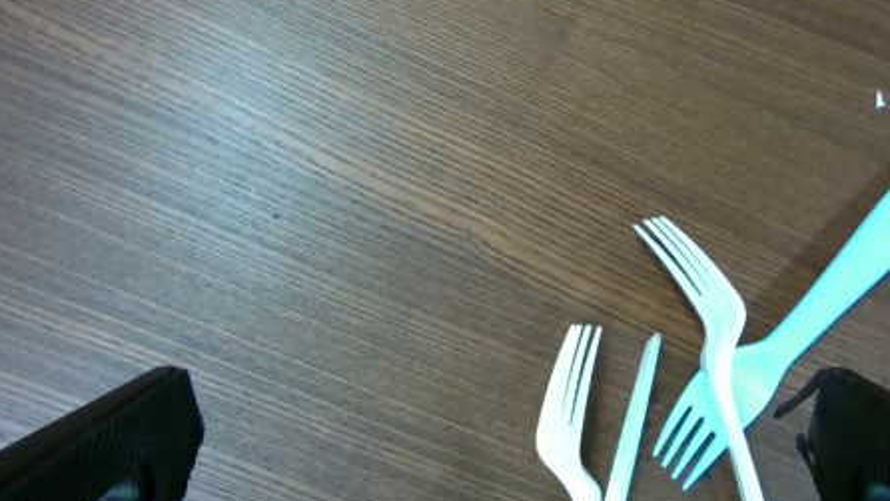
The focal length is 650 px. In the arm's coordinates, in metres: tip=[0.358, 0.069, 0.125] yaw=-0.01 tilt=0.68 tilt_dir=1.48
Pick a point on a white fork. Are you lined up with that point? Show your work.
White fork: at (561, 420)
Going straight down, the gripper lands at: (477, 351)
Offset right in the image ≈ 0.030 m
Offset up in the image ≈ -0.024 m
Image right, in the arm's axes = (cos(yaw), sin(yaw)) = (cos(-0.01), sin(-0.01)) = (1.000, -0.010)
Image up, in the arm's axes = (-sin(yaw), cos(yaw)) = (0.010, 1.000)
Move = offset right * image right + offset up * image up = 0.030 * (1.000, -0.010) + (-0.024) * (0.010, 1.000) = (0.030, -0.024) m
Target = tip + move = (0.358, 0.069) + (0.030, -0.024) = (0.388, 0.045) m
Distance to move = sqrt(0.030^2 + (-0.024)^2) = 0.038 m
Lined up (within 0.02 m)? 0.038 >= 0.02, so no
